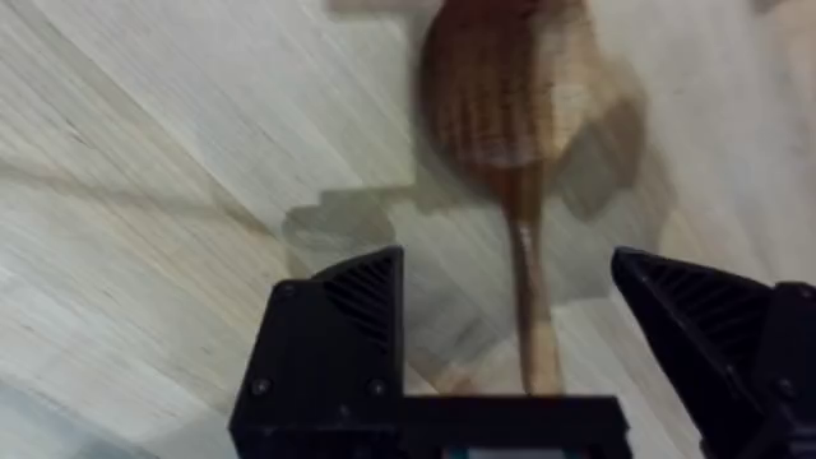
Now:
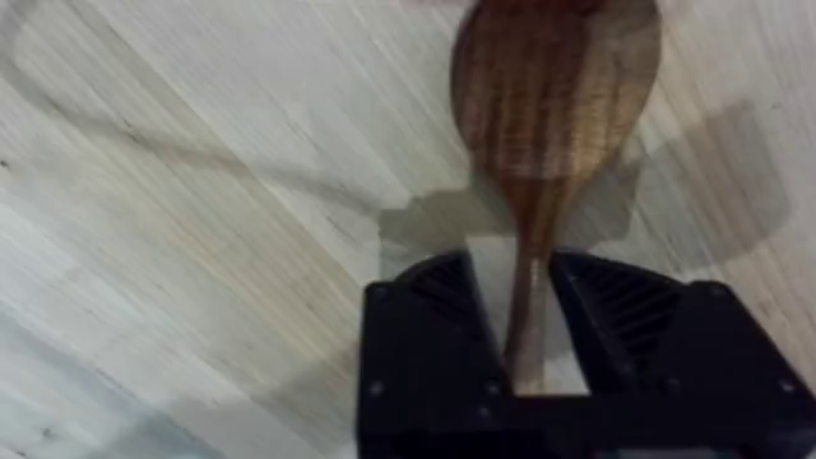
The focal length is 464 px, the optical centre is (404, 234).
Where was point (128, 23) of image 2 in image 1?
[69, 19]
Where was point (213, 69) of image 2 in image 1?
[162, 65]
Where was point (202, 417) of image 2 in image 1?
[157, 432]
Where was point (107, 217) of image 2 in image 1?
[48, 223]
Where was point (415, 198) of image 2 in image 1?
[369, 187]
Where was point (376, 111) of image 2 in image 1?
[328, 104]
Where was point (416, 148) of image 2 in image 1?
[368, 138]
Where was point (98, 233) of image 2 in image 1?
[38, 241]
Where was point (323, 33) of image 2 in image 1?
[273, 29]
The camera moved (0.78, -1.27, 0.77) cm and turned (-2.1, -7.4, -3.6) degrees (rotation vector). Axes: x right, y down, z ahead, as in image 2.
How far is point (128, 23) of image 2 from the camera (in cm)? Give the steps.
In image 1: (69, 19)
Lens distortion: small
With the camera's turn undone = (69, 19) rotated by (2.1, 7.4, 3.6) degrees = (161, -2)
Parallax in x = 161 - 128 = 33 px
Pixels from centre = 161 - 404 = -243 px
Depth = (focal length · move right - pixels from centre · move ahead) / parallax = (464 · 0.78 - (-243) · 0.77) / 33 = (361.92 - (-187.11)) / 33 = 549.03 / 33 = 16.6 cm
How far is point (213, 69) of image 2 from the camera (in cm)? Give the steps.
In image 1: (162, 65)
Lens distortion: small
With the camera's turn undone = (162, 65) rotated by (2.1, 7.4, 3.6) degrees = (242, 43)
Parallax in x = 242 - 213 = 29 px
Pixels from centre = 242 - 404 = -162 px
Depth = (focal length · move right - pixels from centre · move ahead) / parallax = (464 · 0.78 - (-162) · 0.77) / 29 = (361.92 - (-124.74)) / 29 = 486.66 / 29 = 16.8 cm
